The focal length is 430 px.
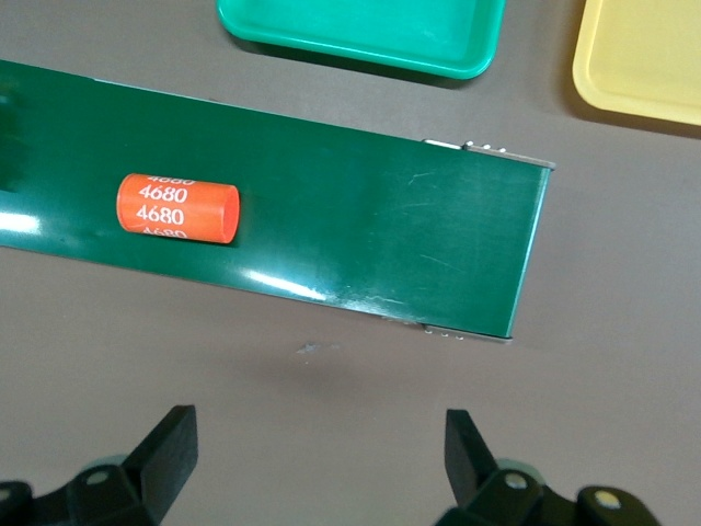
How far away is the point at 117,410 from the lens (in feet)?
1.497

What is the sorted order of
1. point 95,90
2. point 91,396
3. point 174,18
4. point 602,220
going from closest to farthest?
point 95,90 → point 174,18 → point 602,220 → point 91,396

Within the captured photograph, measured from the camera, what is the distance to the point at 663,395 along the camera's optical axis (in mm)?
455

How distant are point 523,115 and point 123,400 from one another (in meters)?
0.509

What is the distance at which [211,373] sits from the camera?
0.450 m

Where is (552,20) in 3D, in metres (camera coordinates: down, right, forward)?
(-0.231, 0.188, 0.397)

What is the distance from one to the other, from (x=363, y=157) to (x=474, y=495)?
0.935ft

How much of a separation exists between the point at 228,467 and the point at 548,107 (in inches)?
19.83

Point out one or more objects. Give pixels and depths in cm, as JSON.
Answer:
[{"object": "belt", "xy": [330, 209], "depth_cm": 35.3}]

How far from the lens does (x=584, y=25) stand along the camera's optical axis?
1.224 ft

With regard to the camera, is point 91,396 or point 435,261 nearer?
point 435,261

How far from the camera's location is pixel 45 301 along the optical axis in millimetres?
437

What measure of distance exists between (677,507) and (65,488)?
0.614m

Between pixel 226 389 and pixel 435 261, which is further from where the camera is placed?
pixel 226 389

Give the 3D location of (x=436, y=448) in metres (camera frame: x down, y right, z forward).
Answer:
(0.202, 0.091, 0.464)

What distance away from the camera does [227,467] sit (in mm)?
467

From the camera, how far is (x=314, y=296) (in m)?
0.362

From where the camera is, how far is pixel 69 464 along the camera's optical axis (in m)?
0.466
